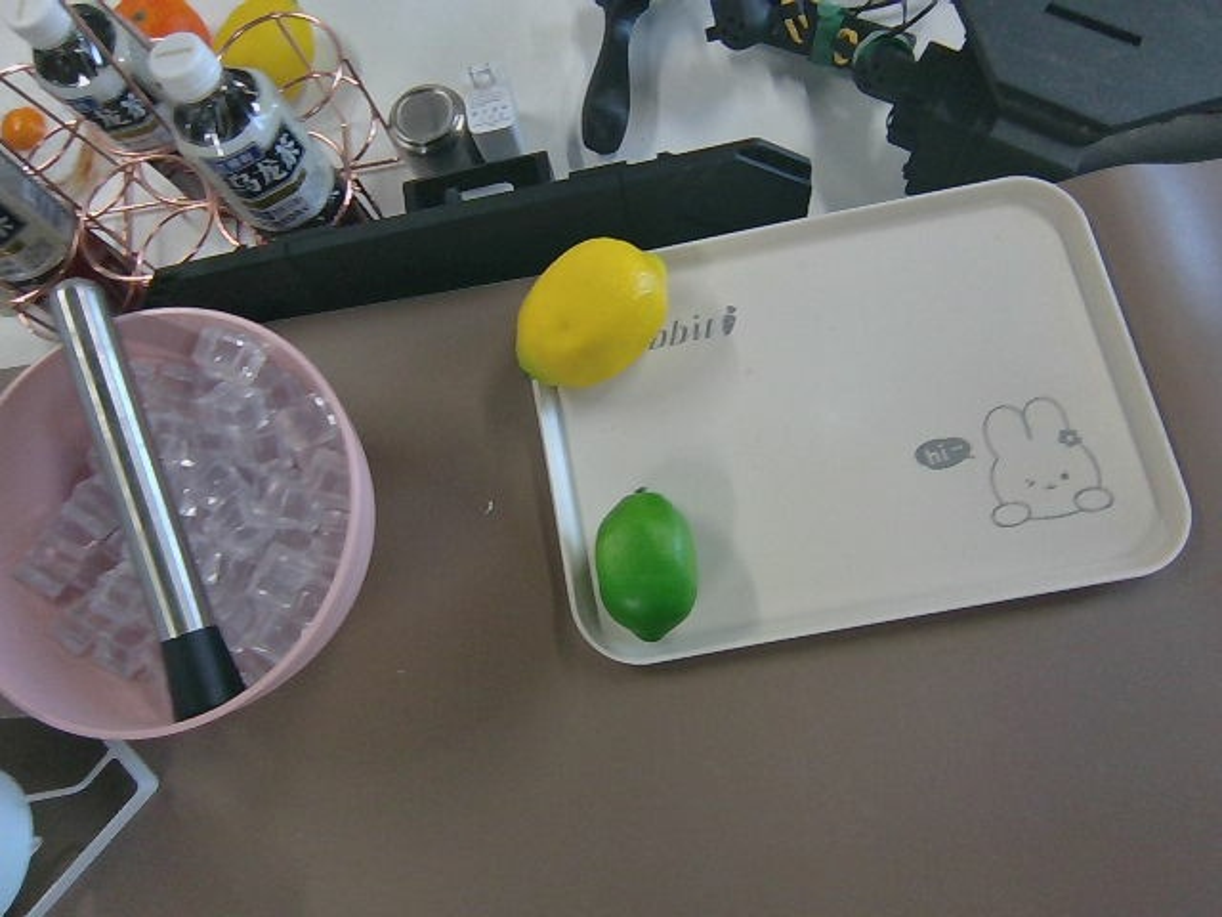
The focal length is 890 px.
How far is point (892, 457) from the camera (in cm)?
46.1
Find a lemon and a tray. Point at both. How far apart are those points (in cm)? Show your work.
Lemon: pixel (592, 314), depth ≈ 43.9 cm
Tray: pixel (888, 405), depth ≈ 46.8 cm
Offset across the image ≈ 16.1 cm
Depth offset = 46.8 - 43.9 = 2.9 cm
Total distance = sqrt(offset across the image^2 + depth offset^2) = sqrt(16.1^2 + 2.9^2) = 16.4 cm
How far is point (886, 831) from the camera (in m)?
0.42
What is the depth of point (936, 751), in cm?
42.5
